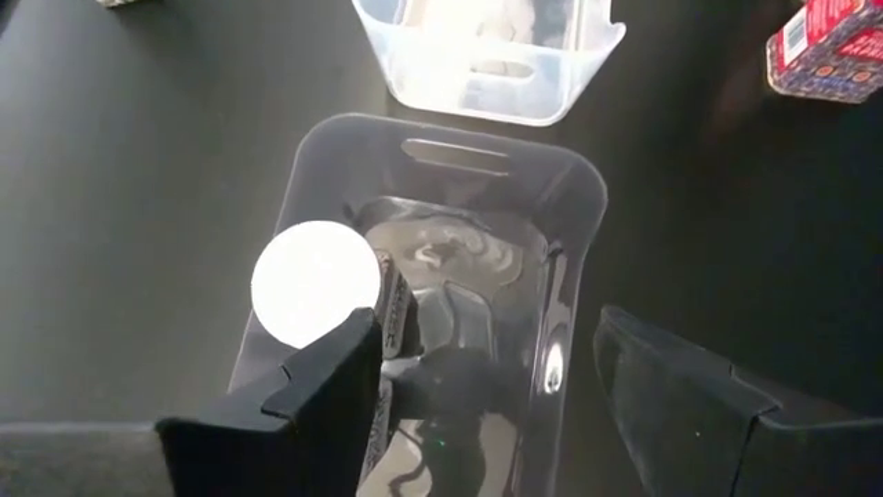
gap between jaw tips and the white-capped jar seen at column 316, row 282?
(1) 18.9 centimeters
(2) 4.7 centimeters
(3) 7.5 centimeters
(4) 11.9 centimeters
(3) 7.5 centimeters
